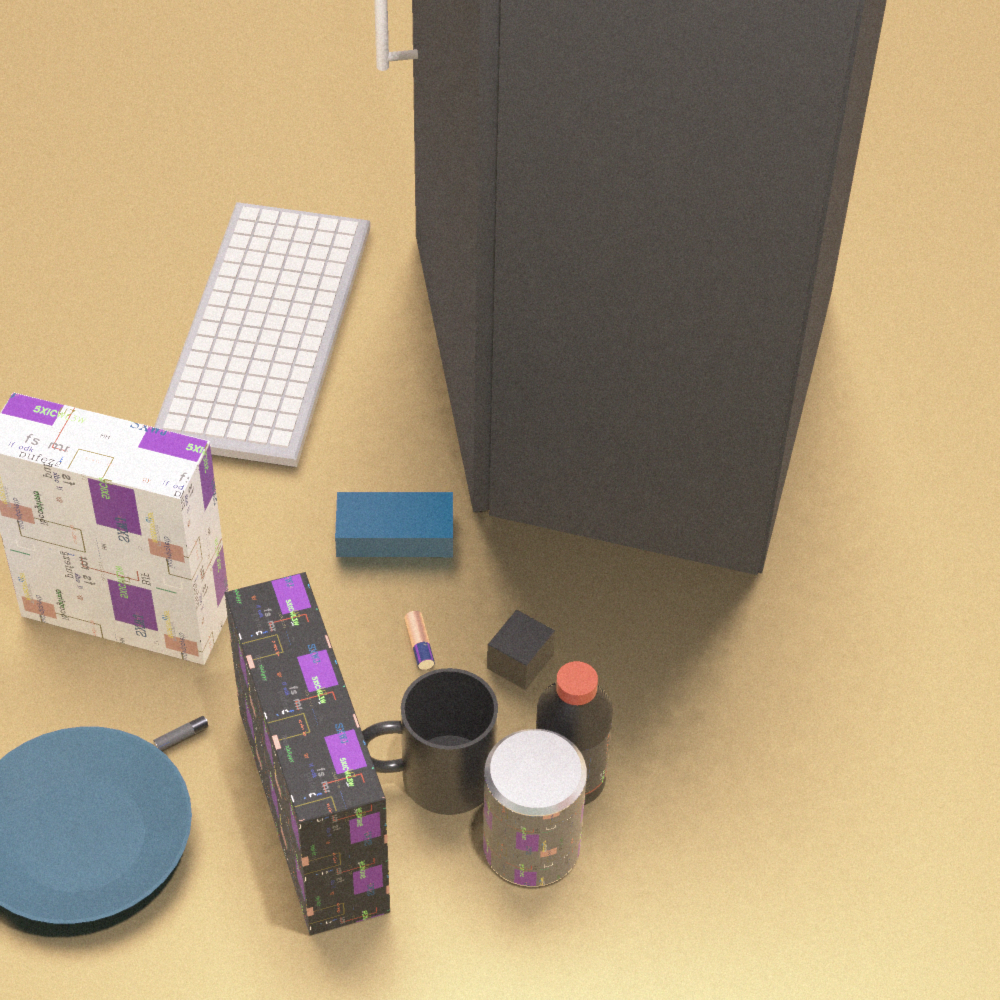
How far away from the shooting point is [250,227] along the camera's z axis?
2103 mm

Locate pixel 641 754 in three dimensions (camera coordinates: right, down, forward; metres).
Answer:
(0.111, 0.200, 1.762)

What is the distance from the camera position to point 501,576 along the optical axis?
187.0cm

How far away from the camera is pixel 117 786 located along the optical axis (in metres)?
1.73

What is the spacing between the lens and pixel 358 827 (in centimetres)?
156.2

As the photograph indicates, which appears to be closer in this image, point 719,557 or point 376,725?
point 376,725

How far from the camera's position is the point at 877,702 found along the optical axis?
179.7 centimetres

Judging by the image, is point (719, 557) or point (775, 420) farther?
point (719, 557)

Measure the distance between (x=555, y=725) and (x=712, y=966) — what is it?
0.21 m

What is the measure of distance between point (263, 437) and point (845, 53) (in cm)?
69.4

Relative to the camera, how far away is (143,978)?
5.356 ft

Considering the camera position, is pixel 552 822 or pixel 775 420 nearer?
pixel 552 822

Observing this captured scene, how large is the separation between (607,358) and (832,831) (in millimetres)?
402

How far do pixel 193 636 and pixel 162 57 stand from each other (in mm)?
757

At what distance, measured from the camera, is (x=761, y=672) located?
5.949 feet

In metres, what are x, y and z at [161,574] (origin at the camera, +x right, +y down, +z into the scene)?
(-0.261, 0.057, 1.726)

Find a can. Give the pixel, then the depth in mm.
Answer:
[533,807], 1602 mm

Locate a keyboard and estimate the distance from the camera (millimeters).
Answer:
(265, 332), 2018 millimeters

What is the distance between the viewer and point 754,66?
58.00 inches
